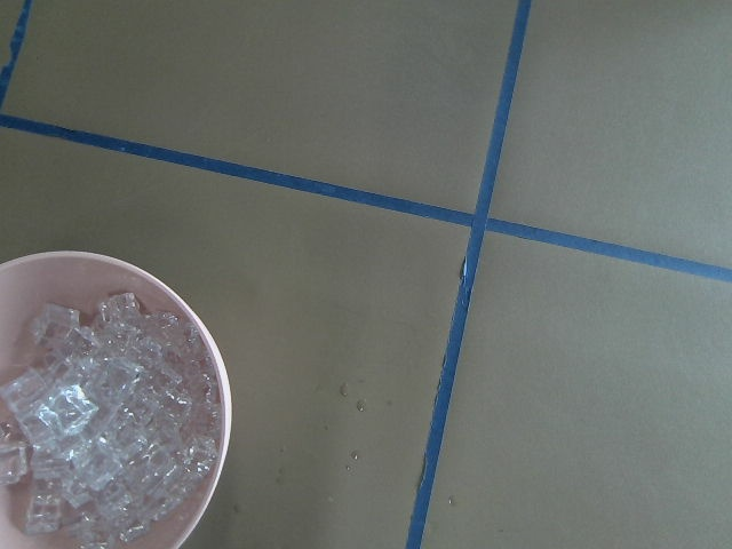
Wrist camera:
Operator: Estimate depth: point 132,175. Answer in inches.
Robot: 16.6 inches
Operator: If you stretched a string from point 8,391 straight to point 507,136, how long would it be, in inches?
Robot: 15.9 inches
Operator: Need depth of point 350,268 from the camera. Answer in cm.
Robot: 41.0 centimetres
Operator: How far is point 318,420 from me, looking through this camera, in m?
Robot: 0.396 metres
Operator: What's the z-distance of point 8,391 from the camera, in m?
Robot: 0.355 metres
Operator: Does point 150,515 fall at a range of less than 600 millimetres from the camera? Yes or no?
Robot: yes
